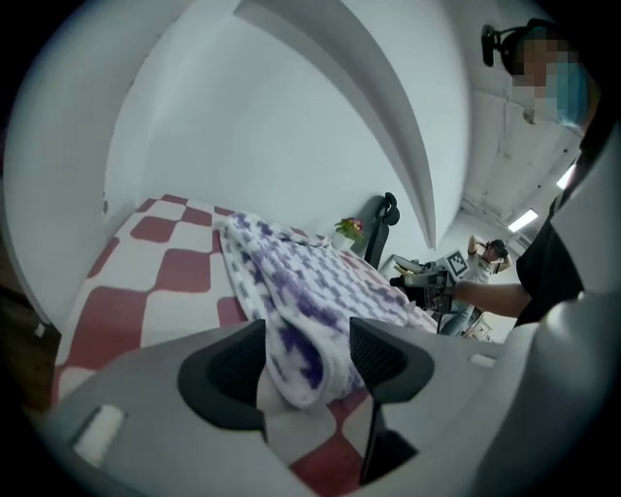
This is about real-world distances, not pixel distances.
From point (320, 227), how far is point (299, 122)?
46.2 centimetres

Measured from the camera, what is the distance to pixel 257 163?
1.370 feet

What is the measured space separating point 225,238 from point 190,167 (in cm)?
27.7

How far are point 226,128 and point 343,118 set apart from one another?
16.90 inches

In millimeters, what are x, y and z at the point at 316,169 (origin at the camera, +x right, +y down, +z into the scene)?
(24, -309, 540)

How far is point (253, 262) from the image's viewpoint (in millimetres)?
231

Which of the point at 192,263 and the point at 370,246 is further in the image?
the point at 370,246

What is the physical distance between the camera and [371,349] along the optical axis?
0.271 feet

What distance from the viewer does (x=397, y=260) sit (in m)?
1.536

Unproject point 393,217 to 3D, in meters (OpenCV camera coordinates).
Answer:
(0.552, -0.199, 0.898)

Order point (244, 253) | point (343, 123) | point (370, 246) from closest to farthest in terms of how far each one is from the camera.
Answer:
1. point (244, 253)
2. point (343, 123)
3. point (370, 246)

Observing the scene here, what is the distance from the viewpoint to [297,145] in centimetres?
44.7

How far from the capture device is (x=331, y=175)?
23.29 inches

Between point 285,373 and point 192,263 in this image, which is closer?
point 285,373

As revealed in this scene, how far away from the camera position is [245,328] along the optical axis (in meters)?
0.090

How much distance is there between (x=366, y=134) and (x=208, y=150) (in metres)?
0.643

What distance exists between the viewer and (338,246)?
581 millimetres
